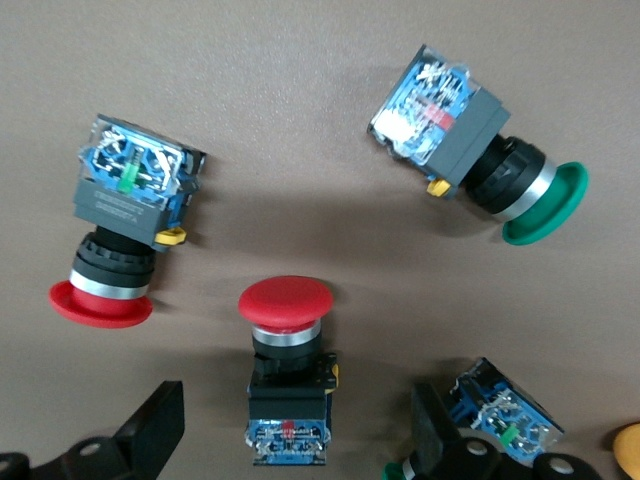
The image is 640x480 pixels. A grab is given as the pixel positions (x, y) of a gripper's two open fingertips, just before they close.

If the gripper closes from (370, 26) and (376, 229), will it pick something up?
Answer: No

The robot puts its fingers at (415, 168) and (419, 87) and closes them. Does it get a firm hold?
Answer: No

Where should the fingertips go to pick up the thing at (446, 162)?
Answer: [[411, 216], [507, 93]]

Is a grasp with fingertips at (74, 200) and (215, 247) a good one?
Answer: Yes

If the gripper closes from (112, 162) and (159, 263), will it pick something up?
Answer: No

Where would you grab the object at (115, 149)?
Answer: [[61, 188], [230, 248]]

